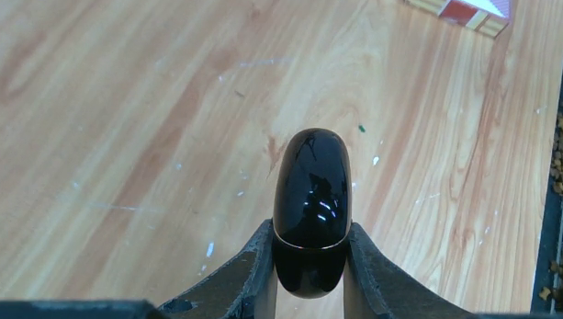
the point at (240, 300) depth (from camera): 3 in
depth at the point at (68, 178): 9 in
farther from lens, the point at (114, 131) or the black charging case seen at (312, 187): the point at (114, 131)
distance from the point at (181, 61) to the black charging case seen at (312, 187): 8 in
